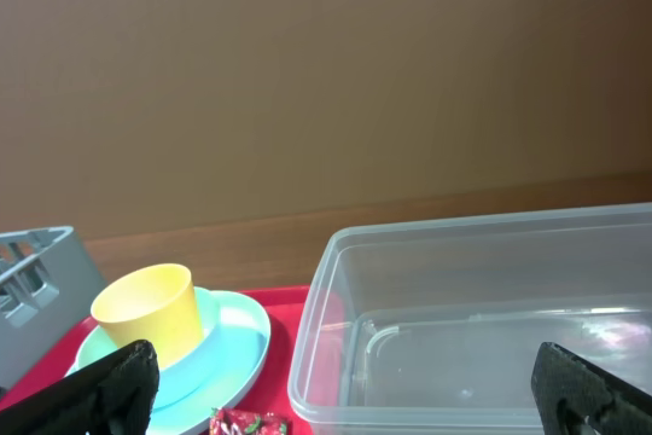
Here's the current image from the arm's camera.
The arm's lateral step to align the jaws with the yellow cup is 16 centimeters left.
